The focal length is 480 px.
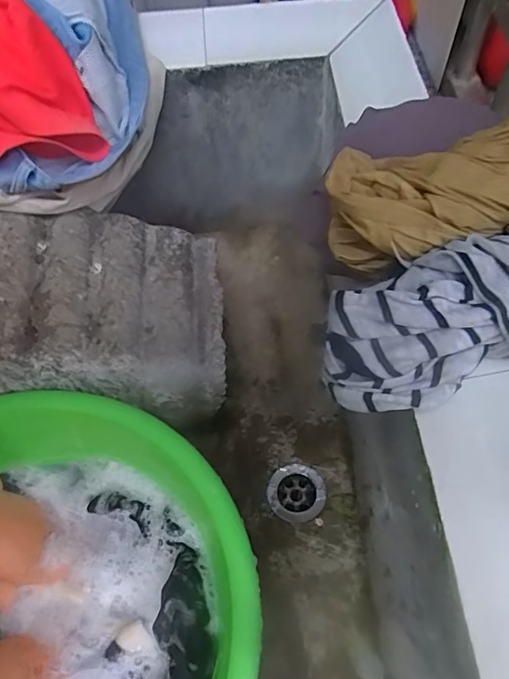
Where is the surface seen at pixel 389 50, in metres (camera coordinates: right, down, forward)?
(0.138, -0.290, 0.506)

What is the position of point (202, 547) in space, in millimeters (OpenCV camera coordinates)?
(-46, 183, 407)

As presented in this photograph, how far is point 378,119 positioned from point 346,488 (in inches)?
14.19

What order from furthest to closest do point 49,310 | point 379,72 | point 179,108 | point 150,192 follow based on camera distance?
1. point 150,192
2. point 179,108
3. point 379,72
4. point 49,310

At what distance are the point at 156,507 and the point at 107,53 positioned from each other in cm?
41.9

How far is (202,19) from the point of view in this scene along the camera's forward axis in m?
0.565

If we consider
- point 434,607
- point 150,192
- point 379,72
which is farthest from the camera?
point 150,192

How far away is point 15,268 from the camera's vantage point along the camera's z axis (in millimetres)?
442

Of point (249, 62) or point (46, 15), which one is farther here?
point (249, 62)

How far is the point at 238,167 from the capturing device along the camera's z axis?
0.619m

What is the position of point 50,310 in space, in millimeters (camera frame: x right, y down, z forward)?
(-181, -24, 435)

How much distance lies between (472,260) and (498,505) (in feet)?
0.449

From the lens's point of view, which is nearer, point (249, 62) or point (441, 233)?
point (441, 233)

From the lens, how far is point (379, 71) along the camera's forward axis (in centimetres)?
50.8

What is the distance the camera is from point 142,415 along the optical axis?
419mm

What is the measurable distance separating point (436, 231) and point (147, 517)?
0.338 m

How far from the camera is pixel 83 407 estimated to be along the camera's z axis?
427mm

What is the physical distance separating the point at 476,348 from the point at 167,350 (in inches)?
11.10

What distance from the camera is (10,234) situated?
46.1cm

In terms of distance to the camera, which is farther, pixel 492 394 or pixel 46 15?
pixel 46 15

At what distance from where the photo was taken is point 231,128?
22.84 inches

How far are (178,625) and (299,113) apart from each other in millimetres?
534

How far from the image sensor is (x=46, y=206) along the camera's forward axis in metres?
0.476
